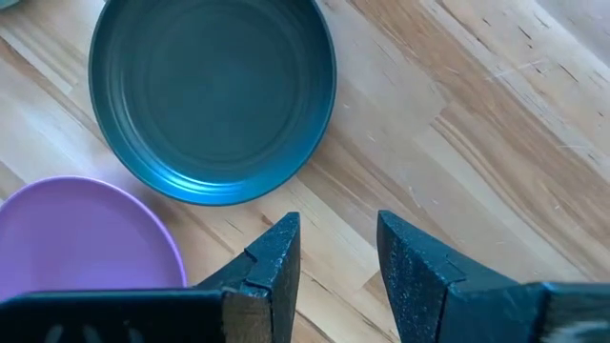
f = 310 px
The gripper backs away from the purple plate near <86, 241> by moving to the right.
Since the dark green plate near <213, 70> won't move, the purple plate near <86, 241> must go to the right in the image to meet it.
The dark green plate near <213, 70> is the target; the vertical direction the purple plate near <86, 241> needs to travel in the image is up.
